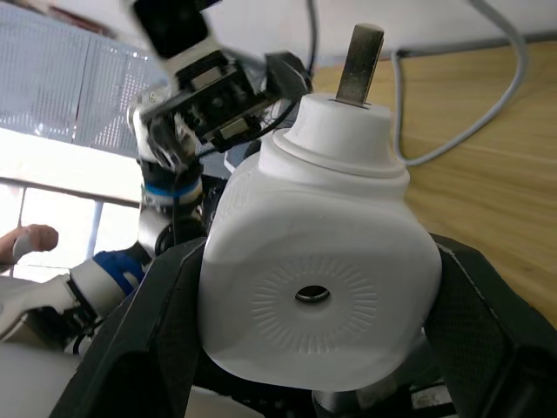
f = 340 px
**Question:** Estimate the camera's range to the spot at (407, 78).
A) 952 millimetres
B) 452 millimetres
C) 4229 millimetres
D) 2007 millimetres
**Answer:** B

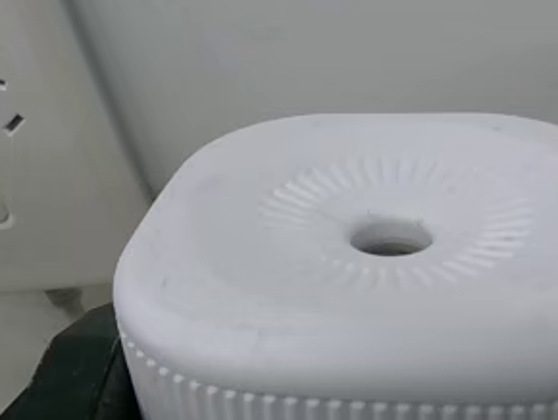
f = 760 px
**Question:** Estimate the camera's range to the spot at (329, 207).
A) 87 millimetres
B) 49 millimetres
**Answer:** A

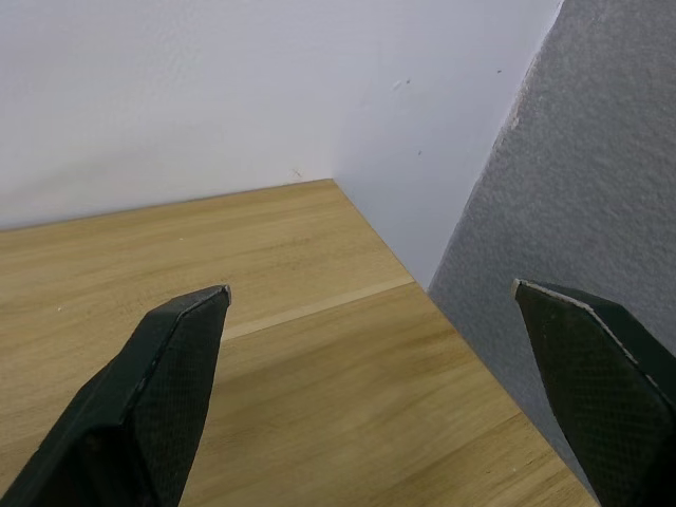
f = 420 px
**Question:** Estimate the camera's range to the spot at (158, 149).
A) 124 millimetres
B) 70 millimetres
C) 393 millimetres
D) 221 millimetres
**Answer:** D

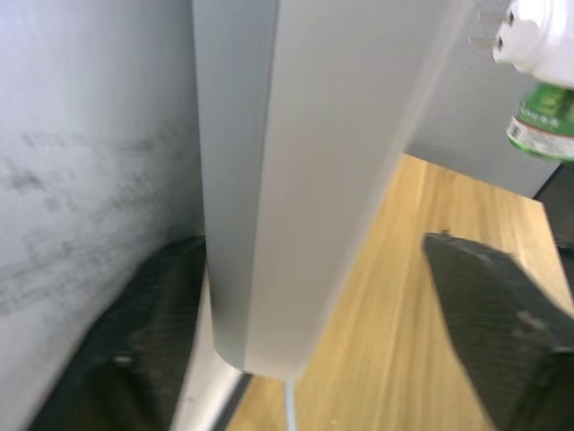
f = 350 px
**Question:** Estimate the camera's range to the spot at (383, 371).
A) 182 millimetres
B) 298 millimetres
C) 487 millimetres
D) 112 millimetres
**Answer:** B

